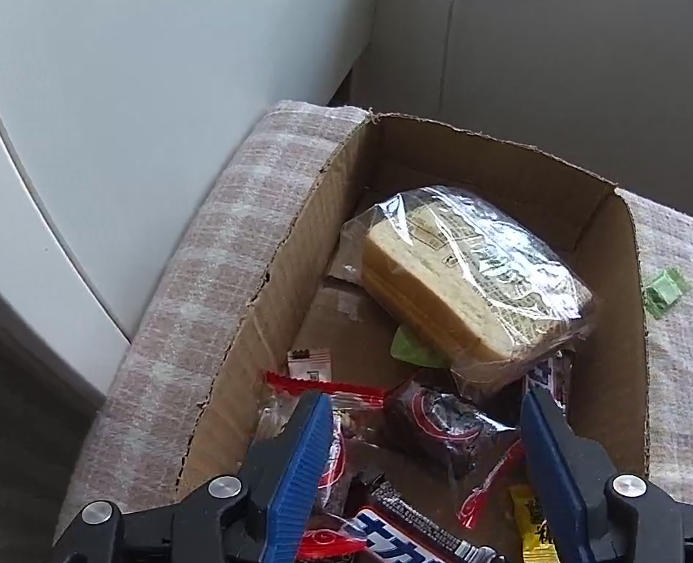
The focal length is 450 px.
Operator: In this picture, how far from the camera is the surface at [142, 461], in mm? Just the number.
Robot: 202
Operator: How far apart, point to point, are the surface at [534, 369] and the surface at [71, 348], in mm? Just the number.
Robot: 230
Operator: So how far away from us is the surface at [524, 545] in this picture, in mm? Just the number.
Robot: 163
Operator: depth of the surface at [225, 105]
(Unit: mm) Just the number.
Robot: 305
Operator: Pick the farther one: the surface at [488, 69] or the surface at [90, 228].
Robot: surface at [488, 69]
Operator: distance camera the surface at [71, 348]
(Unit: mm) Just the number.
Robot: 190
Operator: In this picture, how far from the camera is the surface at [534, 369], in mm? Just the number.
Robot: 212
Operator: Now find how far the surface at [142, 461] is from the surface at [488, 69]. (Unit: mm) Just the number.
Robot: 685
